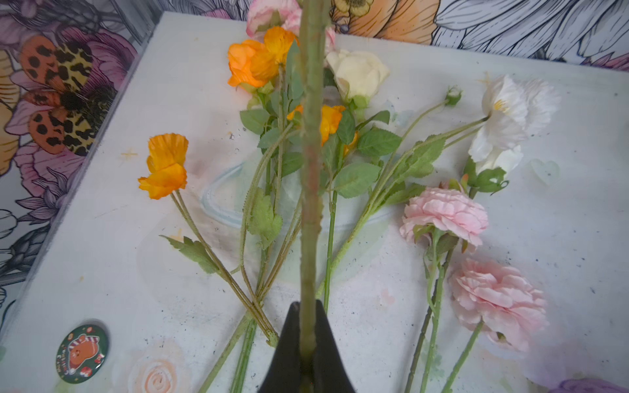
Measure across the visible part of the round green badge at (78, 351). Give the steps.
True size: about 5.0 cm
Edge pixels: (63, 339), (99, 367)
Apparent size = sqrt((99 - 63)^2 + (367 - 339)^2) = 46 px
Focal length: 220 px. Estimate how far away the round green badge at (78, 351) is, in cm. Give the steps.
Distance = focal length * true size / apparent size = 220 * 5.0 / 46 = 23.9 cm
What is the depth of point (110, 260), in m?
0.259
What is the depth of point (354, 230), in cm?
25.2
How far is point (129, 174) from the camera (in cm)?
29.1
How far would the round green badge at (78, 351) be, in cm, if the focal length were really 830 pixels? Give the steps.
Distance = focal length * true size / apparent size = 830 * 5.0 / 46 = 90.2 cm
